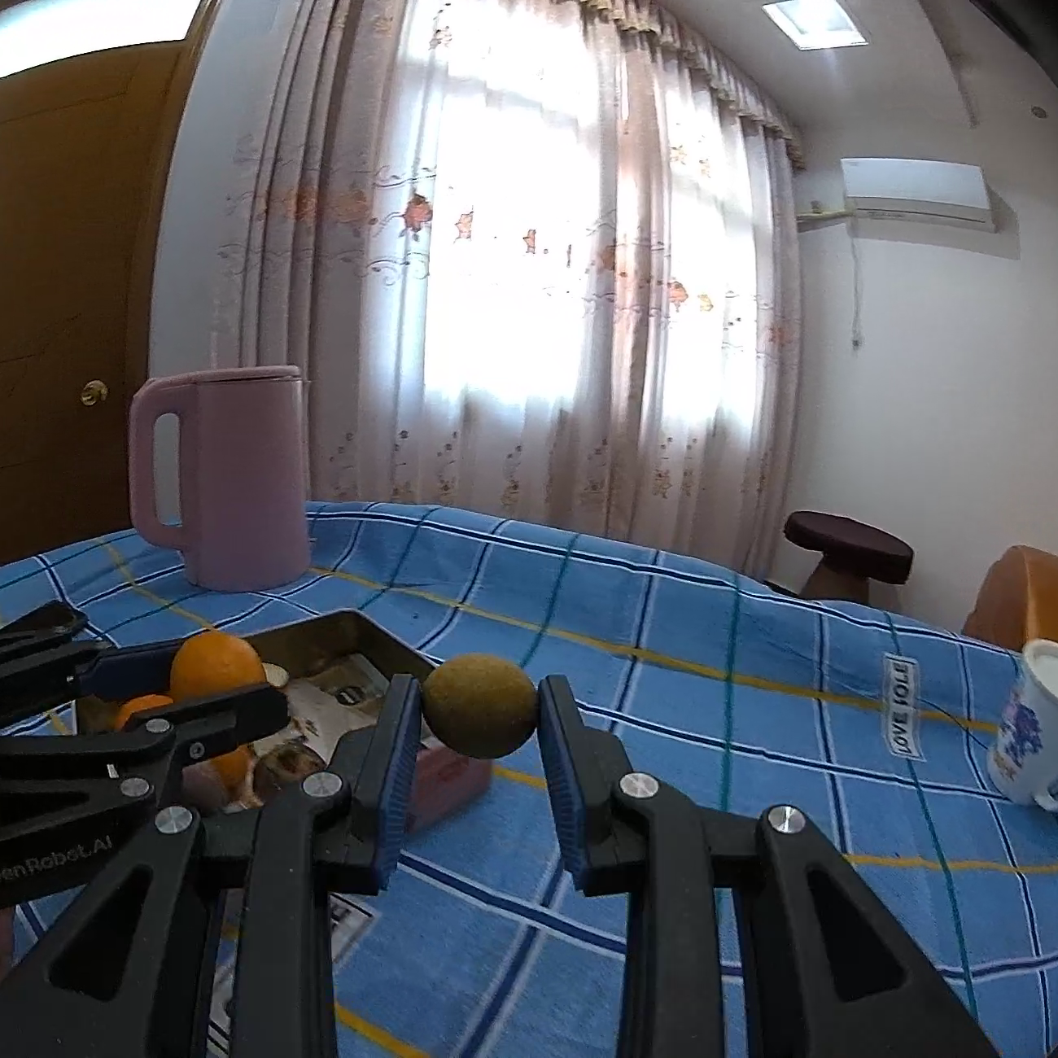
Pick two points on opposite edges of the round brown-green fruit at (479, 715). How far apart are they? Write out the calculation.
Real span ≈ 2.5 cm
Opposite edges: (479, 653), (479, 758)
Span in pixels = 758 - 653 = 105 px
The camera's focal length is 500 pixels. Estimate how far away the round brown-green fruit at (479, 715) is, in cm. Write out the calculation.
Depth = focal length · real span / span in pixels = 500 · 2.5 / 105 = 11.9 cm
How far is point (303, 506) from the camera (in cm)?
49.3
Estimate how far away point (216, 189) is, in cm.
72.8
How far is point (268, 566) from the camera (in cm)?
46.0
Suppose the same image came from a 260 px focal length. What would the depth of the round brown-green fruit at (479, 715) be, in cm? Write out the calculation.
Depth = focal length · real span / span in pixels = 260 · 2.5 / 105 = 6.2 cm
